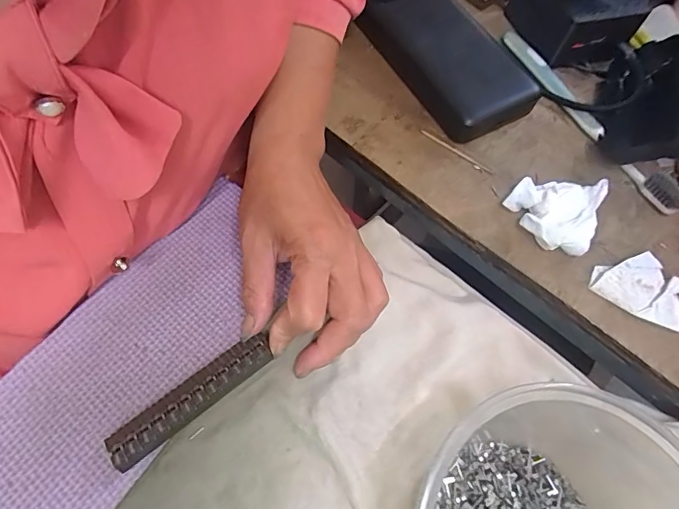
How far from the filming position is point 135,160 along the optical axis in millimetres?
191

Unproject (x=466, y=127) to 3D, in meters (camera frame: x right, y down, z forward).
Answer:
(0.088, -0.088, 0.317)

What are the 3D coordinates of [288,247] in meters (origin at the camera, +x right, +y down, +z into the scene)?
(-0.028, -0.004, 0.248)

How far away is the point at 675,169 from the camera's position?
33.6cm

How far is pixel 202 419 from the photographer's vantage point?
259 millimetres

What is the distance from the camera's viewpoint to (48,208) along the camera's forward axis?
216 millimetres

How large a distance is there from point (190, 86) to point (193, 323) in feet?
0.48

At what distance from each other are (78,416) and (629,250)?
0.35 meters

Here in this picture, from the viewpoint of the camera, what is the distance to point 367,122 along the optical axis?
330mm

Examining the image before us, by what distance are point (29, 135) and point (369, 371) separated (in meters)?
0.21

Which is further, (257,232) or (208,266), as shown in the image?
(208,266)

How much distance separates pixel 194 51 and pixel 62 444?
0.22 m

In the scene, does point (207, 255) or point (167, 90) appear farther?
point (207, 255)

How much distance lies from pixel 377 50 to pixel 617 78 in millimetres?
186

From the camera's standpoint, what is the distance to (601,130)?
337 millimetres

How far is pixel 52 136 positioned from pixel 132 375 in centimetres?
14.3

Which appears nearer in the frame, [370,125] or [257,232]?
[257,232]

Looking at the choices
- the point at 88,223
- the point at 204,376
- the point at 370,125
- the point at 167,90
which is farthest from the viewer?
the point at 370,125

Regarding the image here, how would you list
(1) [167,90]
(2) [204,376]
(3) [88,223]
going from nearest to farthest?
(1) [167,90]
(3) [88,223]
(2) [204,376]

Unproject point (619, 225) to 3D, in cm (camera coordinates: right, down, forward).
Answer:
(18.6, -2.0, 31.3)

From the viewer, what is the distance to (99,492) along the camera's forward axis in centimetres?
24.2

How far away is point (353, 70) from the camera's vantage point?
0.35 metres

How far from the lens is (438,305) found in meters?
0.30
